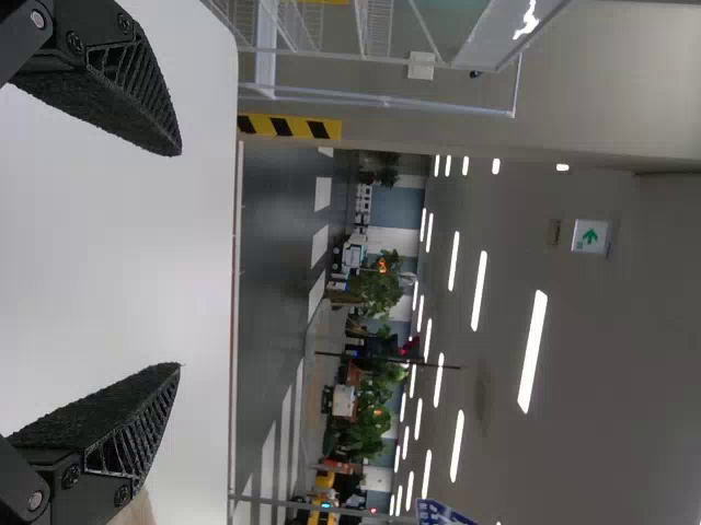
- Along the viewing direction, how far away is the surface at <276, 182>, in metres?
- Around 4.26 meters.
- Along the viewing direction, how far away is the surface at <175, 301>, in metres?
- Around 0.50 meters.
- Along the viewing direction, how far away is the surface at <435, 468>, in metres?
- Around 8.21 meters.
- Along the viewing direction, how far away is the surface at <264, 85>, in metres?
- Around 1.77 meters.
